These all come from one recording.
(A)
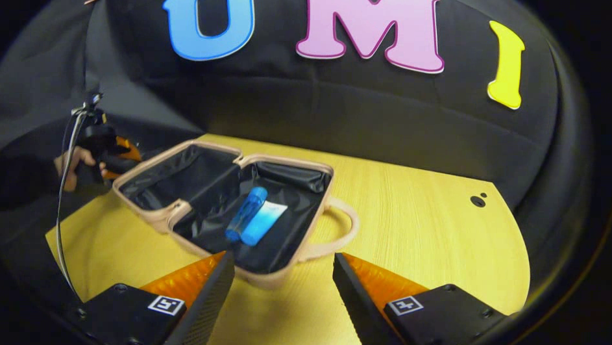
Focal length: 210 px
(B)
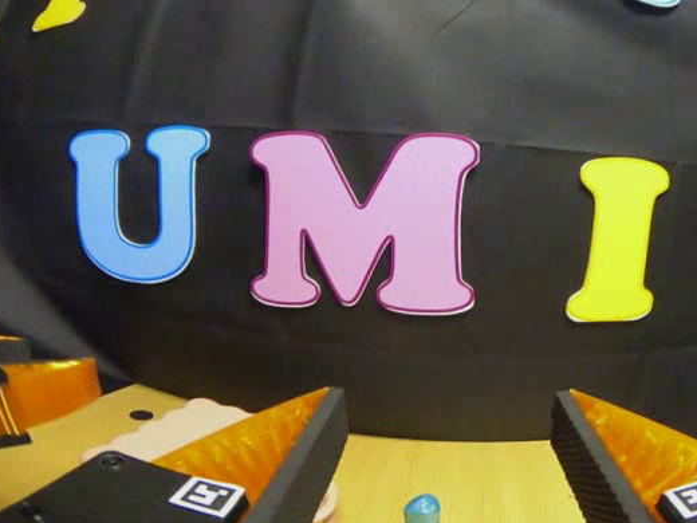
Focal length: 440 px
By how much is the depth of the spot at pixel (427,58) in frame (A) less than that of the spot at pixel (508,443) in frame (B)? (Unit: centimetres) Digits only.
36.9
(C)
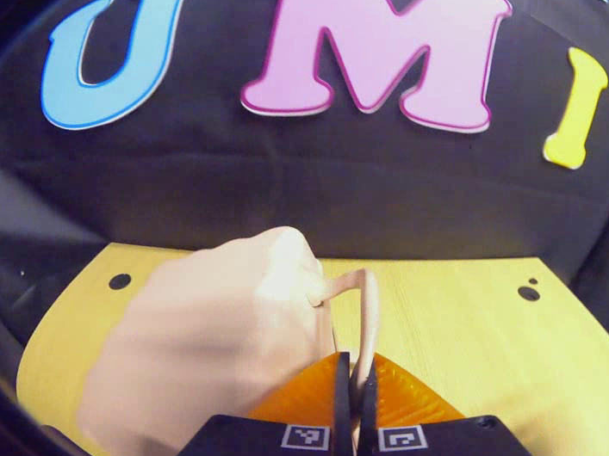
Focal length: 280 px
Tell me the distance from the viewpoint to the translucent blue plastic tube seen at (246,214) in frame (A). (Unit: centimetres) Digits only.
38.4
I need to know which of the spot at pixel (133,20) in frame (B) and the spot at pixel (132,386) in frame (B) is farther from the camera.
spot at pixel (132,386) in frame (B)
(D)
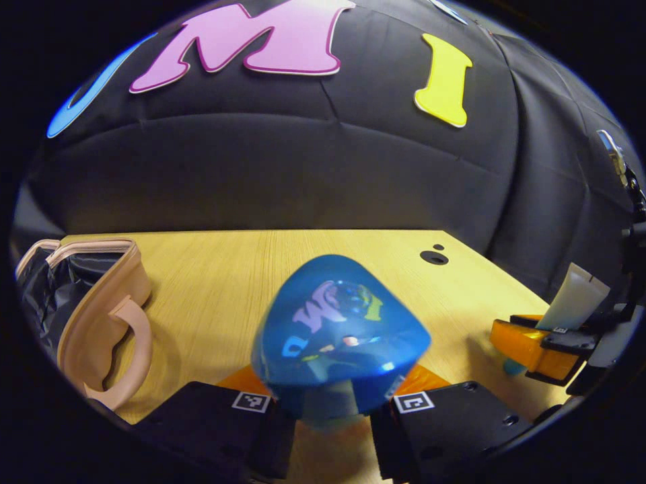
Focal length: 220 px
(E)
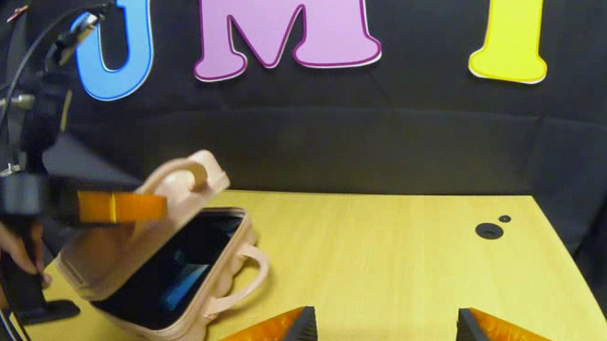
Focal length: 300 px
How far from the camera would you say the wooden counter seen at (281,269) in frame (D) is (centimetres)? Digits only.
31.6
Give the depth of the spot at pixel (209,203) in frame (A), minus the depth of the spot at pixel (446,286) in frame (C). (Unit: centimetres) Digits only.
-10.7
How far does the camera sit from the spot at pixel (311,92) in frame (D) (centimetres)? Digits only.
26.8
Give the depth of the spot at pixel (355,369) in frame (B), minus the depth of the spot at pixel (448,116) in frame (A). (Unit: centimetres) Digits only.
27.6
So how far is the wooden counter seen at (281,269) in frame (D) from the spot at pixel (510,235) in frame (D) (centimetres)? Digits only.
65.5
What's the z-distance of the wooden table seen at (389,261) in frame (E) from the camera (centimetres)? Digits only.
46.1
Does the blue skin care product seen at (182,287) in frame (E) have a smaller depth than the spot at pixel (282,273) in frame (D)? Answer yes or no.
No
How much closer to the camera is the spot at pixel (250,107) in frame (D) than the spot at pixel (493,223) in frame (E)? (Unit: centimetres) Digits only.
22.4
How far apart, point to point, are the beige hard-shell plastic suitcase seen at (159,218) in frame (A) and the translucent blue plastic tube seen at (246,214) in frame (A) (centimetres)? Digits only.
17.0
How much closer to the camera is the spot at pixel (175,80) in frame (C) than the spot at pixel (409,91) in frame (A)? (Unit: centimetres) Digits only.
13.3
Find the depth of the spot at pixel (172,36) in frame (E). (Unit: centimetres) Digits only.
52.5
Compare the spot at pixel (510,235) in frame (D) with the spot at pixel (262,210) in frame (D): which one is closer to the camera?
spot at pixel (262,210) in frame (D)
